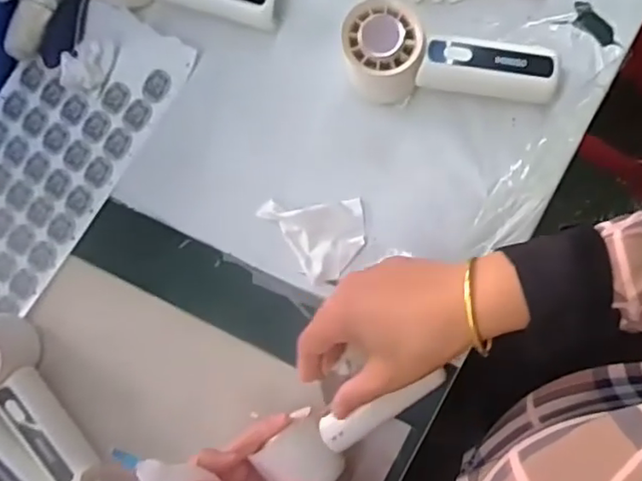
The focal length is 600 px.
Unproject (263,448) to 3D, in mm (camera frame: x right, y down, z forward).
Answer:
(-42, 155, 446)

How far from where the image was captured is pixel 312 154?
0.507 meters

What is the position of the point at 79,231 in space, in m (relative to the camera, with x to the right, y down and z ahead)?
(-0.197, -0.003, 0.558)

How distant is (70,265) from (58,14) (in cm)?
19.9

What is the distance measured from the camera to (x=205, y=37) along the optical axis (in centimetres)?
52.8

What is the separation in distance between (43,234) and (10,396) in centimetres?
13.6

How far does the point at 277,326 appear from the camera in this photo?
50.7 cm

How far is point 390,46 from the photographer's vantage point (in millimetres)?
439

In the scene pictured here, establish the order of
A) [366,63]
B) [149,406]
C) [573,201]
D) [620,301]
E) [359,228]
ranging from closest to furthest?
[620,301]
[366,63]
[359,228]
[149,406]
[573,201]

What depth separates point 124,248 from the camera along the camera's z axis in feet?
1.783

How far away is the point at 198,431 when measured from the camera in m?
0.529

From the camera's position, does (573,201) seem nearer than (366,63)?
No

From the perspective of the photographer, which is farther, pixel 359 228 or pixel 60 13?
pixel 60 13

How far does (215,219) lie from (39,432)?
223mm

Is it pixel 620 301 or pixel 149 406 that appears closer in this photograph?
pixel 620 301

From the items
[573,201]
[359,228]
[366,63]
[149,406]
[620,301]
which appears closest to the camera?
[620,301]

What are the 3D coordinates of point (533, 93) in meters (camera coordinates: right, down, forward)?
(0.156, -0.107, 0.435)

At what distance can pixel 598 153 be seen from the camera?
97.6 centimetres

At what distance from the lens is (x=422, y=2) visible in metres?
0.483

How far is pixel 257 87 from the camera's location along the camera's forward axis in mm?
520

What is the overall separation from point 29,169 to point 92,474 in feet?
0.854

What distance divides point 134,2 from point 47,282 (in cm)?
23.9

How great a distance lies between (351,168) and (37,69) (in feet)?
0.909
